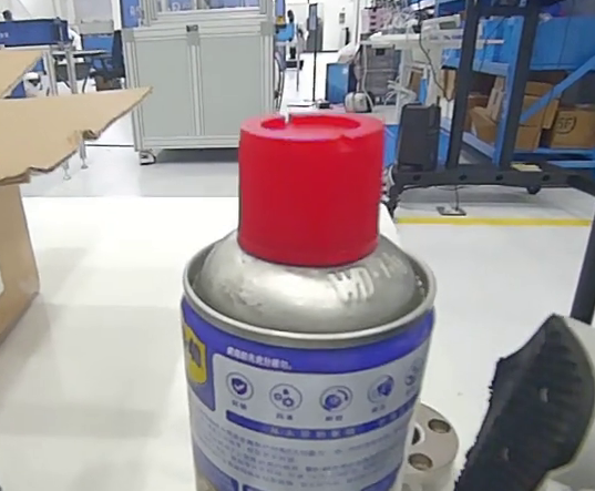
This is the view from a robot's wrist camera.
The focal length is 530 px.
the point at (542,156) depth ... 10.6 ft.
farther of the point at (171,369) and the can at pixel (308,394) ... The point at (171,369).
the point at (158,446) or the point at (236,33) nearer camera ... The point at (158,446).
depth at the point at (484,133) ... 10.6 ft.
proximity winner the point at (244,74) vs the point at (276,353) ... The point at (276,353).
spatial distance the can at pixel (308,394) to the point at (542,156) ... 11.3 ft.
